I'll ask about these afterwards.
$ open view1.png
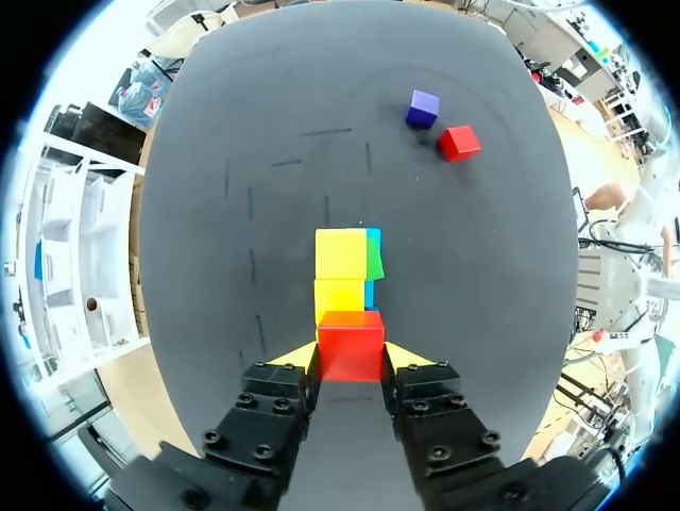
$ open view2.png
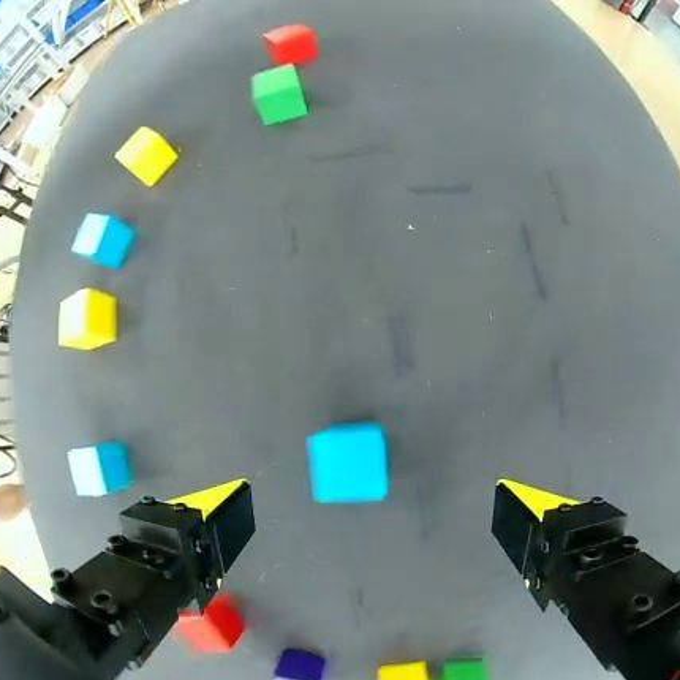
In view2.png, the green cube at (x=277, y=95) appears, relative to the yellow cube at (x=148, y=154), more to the right.
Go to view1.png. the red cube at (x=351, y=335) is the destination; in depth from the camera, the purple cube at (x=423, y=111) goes closer
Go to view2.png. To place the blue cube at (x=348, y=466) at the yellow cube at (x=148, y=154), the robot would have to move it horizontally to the left in the image.
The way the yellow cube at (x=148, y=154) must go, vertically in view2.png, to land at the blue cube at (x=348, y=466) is down.
